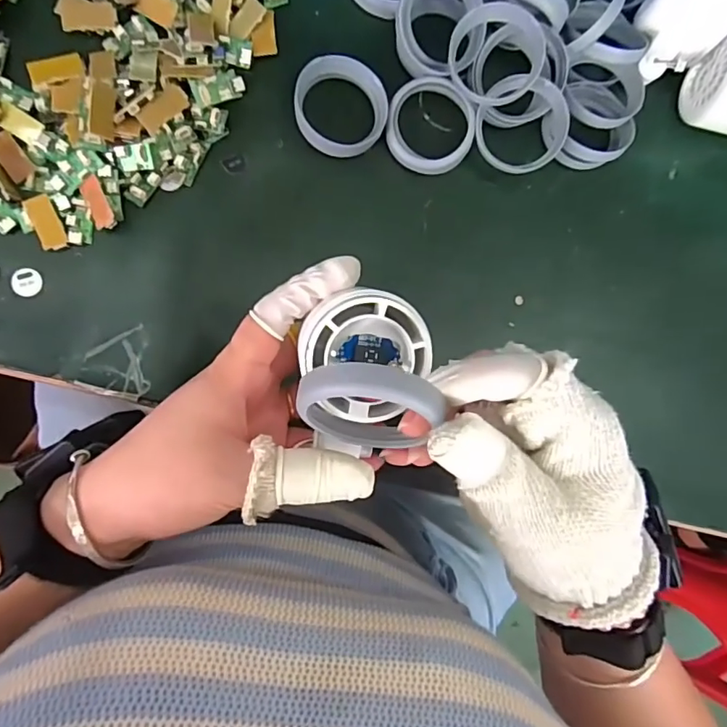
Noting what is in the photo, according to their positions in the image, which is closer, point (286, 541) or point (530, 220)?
point (286, 541)

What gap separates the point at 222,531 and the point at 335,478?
0.15 meters

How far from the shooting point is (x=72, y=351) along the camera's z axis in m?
0.31

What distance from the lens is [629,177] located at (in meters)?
0.38

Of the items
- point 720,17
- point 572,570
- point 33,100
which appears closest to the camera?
point 572,570

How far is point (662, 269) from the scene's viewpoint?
0.38 meters

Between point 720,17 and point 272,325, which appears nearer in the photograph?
point 272,325

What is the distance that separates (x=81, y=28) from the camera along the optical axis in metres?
0.32

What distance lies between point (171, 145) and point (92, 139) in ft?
0.15

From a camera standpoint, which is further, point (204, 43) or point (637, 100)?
point (637, 100)

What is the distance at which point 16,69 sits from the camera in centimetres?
31.8

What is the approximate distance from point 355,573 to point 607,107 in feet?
1.19

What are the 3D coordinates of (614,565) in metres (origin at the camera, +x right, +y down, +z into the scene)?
(0.104, 0.083, 0.213)

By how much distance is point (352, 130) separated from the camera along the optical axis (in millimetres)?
345

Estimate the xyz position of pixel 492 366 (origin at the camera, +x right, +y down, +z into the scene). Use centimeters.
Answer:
(4.9, 0.1, 19.8)

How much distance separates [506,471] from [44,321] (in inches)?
11.03

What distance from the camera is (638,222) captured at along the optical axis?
38.0cm

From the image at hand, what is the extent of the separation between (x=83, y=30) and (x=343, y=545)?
36.6cm

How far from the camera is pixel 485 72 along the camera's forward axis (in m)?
0.36

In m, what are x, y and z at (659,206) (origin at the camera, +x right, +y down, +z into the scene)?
(0.219, -0.116, 0.386)

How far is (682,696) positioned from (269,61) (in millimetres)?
443

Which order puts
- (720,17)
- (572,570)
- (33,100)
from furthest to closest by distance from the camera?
1. (720,17)
2. (33,100)
3. (572,570)

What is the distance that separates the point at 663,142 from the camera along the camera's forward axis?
0.39 m
